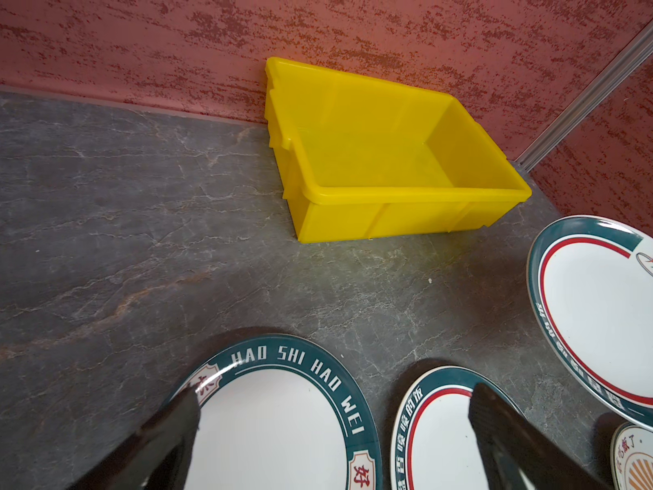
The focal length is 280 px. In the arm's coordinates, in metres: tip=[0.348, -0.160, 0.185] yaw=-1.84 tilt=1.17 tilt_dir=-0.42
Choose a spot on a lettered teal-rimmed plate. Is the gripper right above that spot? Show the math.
Lettered teal-rimmed plate: at (276, 424)
Going straight down, the gripper lands at: (266, 445)
Offset right in the image ≈ 0.005 m
Offset up in the image ≈ 0.014 m
Image right, in the arm's axes = (cos(yaw), sin(yaw)) = (cos(-1.84), sin(-1.84)) = (-0.266, -0.964)
Image up, in the arm's axes = (-sin(yaw), cos(yaw)) = (0.964, -0.266)
Move = offset right × image right + offset up × image up = 0.005 × (-0.266, -0.964) + 0.014 × (0.964, -0.266) = (0.012, -0.009) m
New position = tip + move = (0.348, -0.160) + (0.012, -0.009) = (0.360, -0.169) m
Length of the move = √(0.012² + (-0.009)²) = 0.015 m
Lined up (within 0.02 m)? 0.015 < 0.02, so yes
